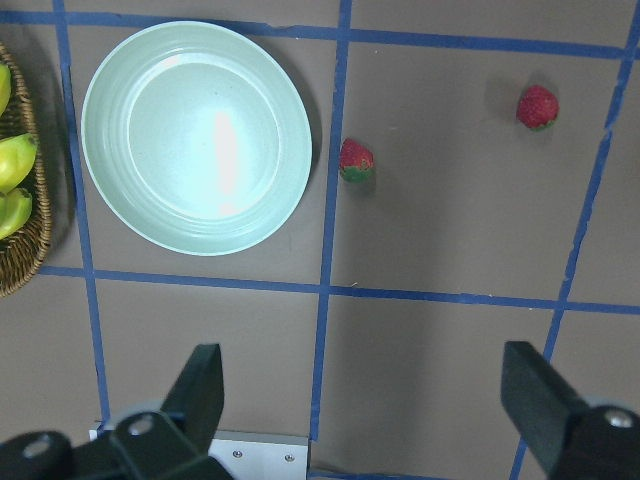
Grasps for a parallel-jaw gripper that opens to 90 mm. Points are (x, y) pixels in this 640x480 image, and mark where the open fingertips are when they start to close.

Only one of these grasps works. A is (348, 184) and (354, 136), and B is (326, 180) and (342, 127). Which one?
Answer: A

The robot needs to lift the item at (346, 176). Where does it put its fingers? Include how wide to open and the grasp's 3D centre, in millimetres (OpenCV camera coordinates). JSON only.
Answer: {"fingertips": [[326, 164], [384, 156]], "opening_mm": 51, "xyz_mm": [24, -69, 415]}

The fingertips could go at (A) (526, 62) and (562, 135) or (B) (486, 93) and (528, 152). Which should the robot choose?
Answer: A

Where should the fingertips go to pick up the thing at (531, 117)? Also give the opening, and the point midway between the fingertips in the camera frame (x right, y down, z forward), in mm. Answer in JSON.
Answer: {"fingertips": [[521, 139], [544, 74]], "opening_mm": 55, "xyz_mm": [173, -111, 395]}

